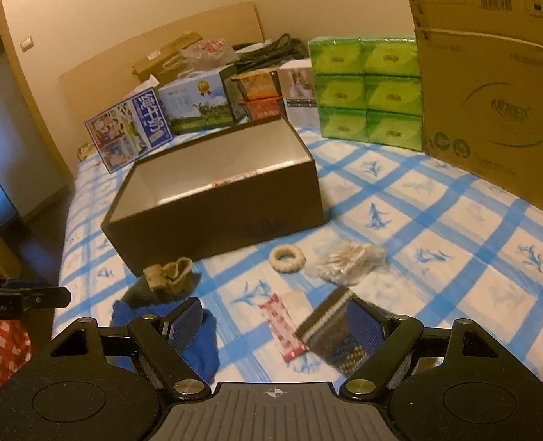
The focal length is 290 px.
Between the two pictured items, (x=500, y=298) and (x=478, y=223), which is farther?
(x=478, y=223)

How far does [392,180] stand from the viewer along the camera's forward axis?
502mm

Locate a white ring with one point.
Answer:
(287, 259)

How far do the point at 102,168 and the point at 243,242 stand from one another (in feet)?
2.95

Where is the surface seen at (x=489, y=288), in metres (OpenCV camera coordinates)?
(0.271, 0.082, 0.283)

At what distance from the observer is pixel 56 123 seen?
136.5 centimetres

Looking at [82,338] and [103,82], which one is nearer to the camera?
[82,338]

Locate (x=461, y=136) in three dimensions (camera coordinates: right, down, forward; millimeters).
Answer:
(352, -162, 446)

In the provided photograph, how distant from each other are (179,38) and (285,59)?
62.9 cm

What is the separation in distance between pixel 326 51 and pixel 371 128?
205mm

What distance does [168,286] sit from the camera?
0.38m

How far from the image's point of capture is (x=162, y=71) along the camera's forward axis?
4.316 feet

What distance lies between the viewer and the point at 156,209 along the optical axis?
395 mm

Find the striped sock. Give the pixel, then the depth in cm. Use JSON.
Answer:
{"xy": [328, 329], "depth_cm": 29.0}

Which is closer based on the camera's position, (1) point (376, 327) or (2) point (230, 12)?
(1) point (376, 327)

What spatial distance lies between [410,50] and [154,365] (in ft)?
2.02

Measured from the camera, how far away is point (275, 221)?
1.437ft

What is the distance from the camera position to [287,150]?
629 mm

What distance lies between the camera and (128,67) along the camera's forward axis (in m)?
1.39
